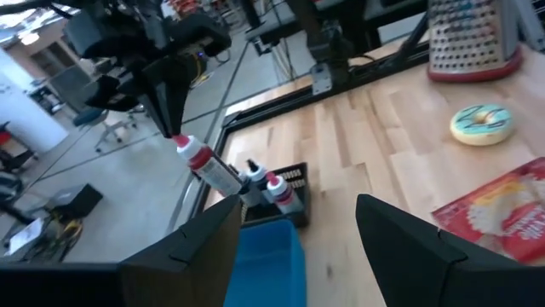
Question: If the bottle at 286,199 stays put and the red food packet at 496,217 is nudged so they separate, which way is the red food packet at 496,217 nudged, left or right, as the camera sees it?
Answer: Right.

Question: Which way, rightward or leftward in the camera's view, must the bottle at 286,199 be slid to knock into the red food packet at 496,217?
Answer: Rightward.

